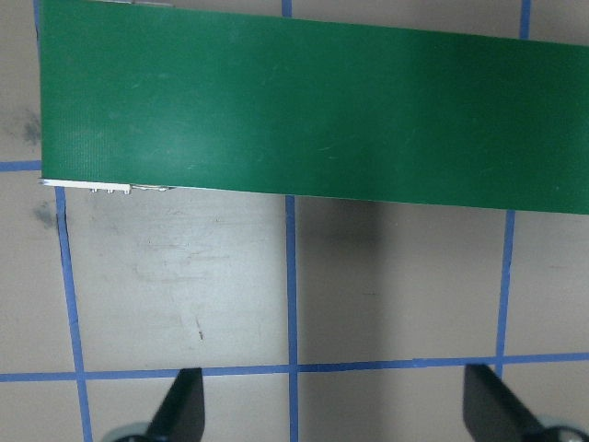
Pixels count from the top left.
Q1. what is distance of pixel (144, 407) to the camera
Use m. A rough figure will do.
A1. 0.49 metres.

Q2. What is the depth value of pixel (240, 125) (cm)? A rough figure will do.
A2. 37 centimetres.

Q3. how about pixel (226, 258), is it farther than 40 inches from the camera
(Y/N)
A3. N.

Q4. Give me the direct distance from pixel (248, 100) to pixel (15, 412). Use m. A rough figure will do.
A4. 0.44 metres.

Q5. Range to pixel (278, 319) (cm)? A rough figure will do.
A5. 48 centimetres.

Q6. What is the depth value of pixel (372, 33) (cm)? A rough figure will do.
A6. 36 centimetres.

